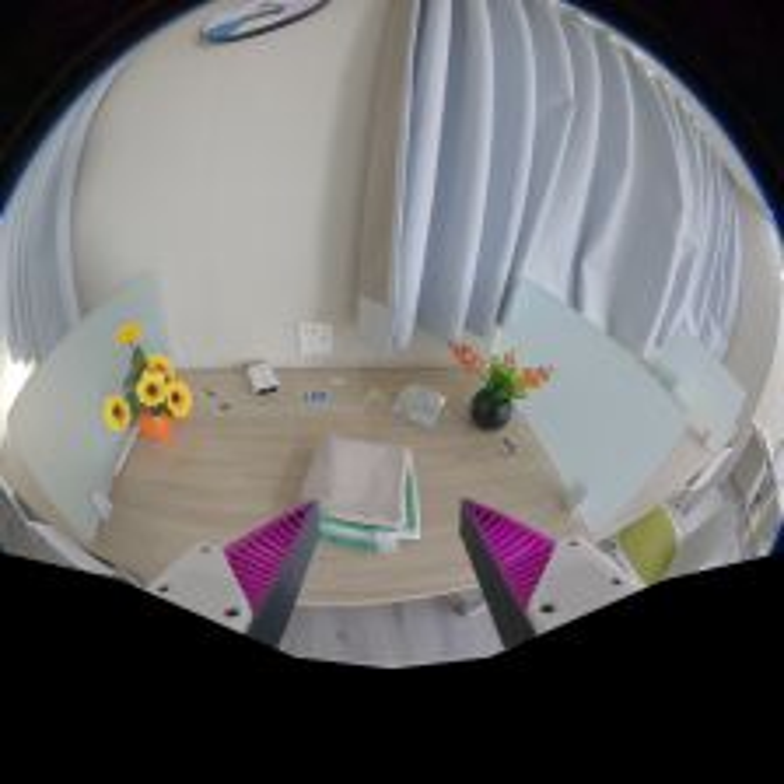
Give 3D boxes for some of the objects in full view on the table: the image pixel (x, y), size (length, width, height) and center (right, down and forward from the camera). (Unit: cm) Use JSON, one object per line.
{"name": "folded towel", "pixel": [351, 481], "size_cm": [18.5, 18.0, 3.0], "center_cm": [-6.2, 16.4, 54.2]}

